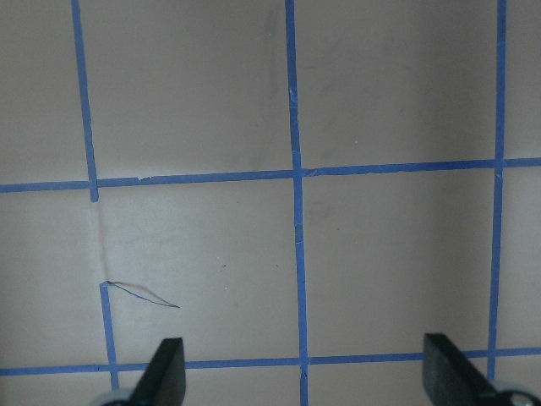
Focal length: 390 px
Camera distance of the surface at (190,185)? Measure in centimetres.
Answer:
47.2 centimetres
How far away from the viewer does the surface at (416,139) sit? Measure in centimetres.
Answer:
46.2 centimetres
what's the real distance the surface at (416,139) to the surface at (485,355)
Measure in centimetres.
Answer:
29.3 centimetres
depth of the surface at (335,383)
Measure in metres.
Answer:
0.507 metres
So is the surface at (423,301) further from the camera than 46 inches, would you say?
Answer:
No
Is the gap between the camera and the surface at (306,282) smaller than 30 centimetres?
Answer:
No
